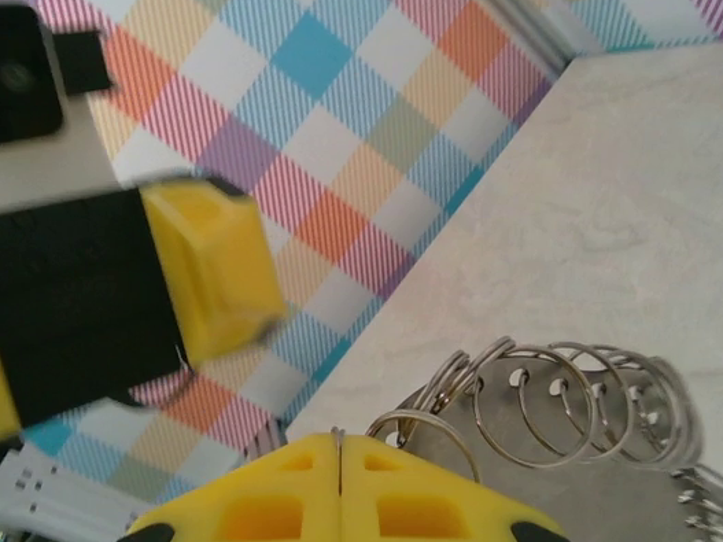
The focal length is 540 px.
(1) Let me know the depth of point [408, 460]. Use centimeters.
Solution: Approx. 8.1 centimeters
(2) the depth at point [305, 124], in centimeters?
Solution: Approx. 76.4 centimeters
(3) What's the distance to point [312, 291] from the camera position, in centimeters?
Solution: Approx. 84.1 centimeters
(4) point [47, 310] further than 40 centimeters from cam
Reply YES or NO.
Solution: NO
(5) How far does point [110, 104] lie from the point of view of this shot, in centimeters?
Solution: Approx. 68.2 centimeters
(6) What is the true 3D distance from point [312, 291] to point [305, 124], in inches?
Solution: Approx. 10.0 inches
